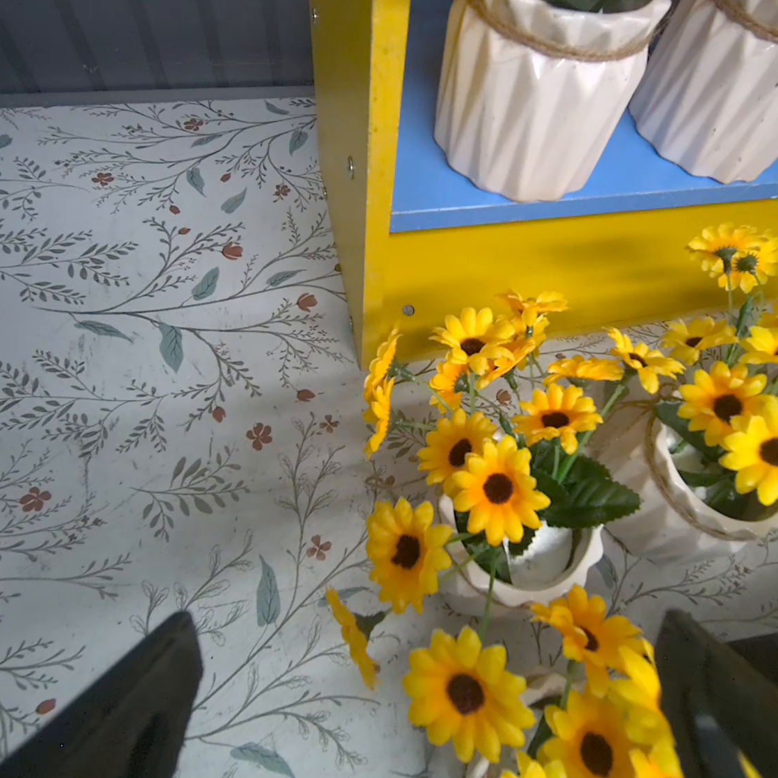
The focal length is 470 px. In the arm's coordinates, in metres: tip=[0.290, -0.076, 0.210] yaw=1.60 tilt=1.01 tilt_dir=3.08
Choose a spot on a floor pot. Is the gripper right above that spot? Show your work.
Floor pot: pixel (544, 67)
Spot straight below the gripper: (376, 654)
Offset right in the picture ≈ 0.044 m
Offset up in the picture ≈ 0.182 m
Picture right, in the arm's axes = (cos(yaw), sin(yaw)) = (cos(1.60), sin(1.60)) = (-0.029, 1.000)
Picture up, in the arm's axes = (-sin(yaw), cos(yaw)) = (-1.000, -0.029)
Move = offset right × picture right + offset up × picture up = 0.044 × (-0.029, 1.000) + 0.182 × (-1.000, -0.029) = (-0.183, 0.039) m
Target = tip + move = (0.290, -0.076) + (-0.183, 0.039) = (0.107, -0.037) m
Length of the move = √((-0.183)² + 0.039²) = 0.187 m
Lined up (within 0.02 m)? 0.187 ≥ 0.02, so no
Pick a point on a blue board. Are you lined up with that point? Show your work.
Blue board: pixel (636, 180)
Spot straight below the gripper: (376, 654)
Offset right in the picture ≈ 0.124 m
Offset up in the picture ≈ 0.209 m
Picture right, in the arm's axes = (cos(yaw), sin(yaw)) = (cos(1.60), sin(1.60)) = (-0.029, 1.000)
Picture up, in the arm's axes = (-sin(yaw), cos(yaw)) = (-1.000, -0.029)
Move = offset right × picture right + offset up × picture up = 0.124 × (-0.029, 1.000) + 0.209 × (-1.000, -0.029) = (-0.213, 0.118) m
Target = tip + move = (0.290, -0.076) + (-0.213, 0.118) = (0.077, 0.042) m
Length of the move = √((-0.213)² + 0.118²) = 0.244 m
Lined up (within 0.02 m)? 0.244 ≥ 0.02, so no
